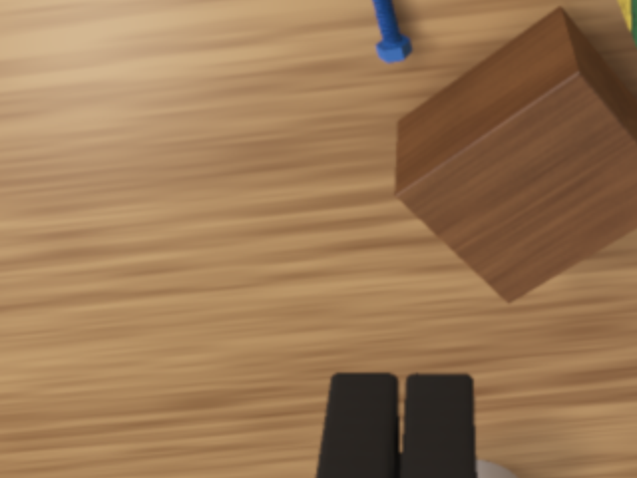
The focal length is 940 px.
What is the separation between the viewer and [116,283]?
11.79 inches

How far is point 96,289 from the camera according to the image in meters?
0.30

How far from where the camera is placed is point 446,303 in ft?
0.96

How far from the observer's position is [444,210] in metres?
0.23

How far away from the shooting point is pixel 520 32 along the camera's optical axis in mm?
233

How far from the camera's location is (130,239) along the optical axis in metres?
0.29

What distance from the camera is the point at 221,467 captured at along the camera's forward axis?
35.2 cm

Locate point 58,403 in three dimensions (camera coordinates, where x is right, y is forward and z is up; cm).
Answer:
(-8.7, 33.7, -5.5)

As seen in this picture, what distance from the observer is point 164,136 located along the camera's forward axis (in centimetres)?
26.3

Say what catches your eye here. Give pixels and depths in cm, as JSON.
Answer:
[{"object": "block", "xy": [534, 160], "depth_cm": 21.6}, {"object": "bolt", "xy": [383, 0], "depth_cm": 22.5}]
